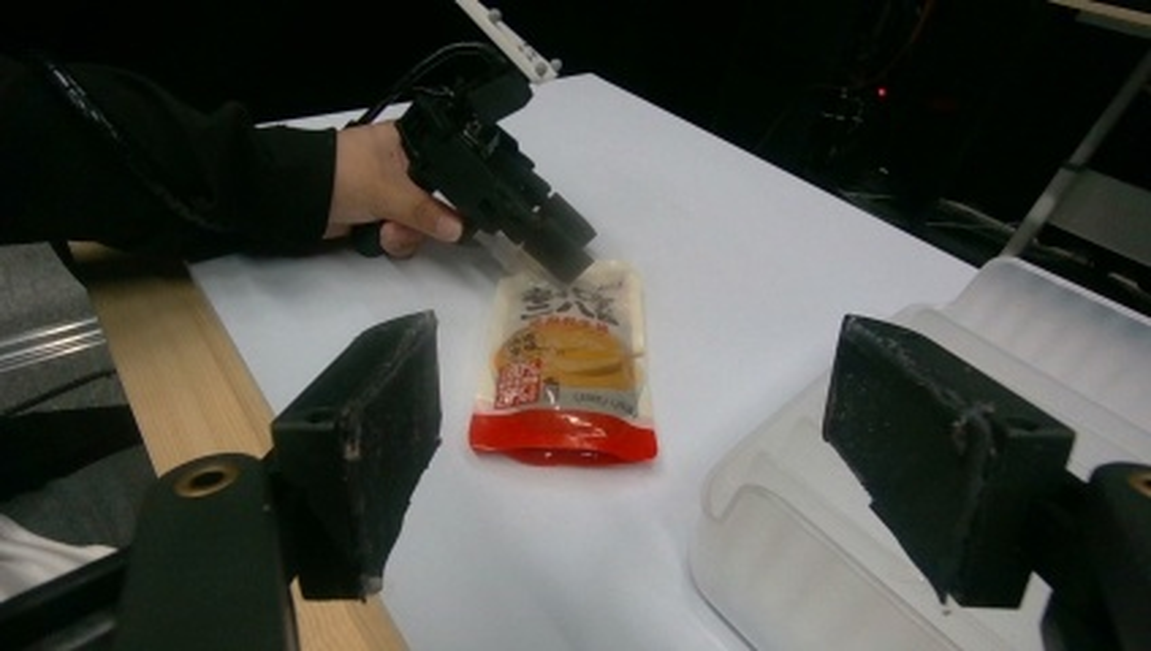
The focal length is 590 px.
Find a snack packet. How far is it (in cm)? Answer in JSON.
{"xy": [560, 413], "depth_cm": 28.3}
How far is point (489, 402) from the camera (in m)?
0.294
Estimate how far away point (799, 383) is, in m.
0.347
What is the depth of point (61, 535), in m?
0.289
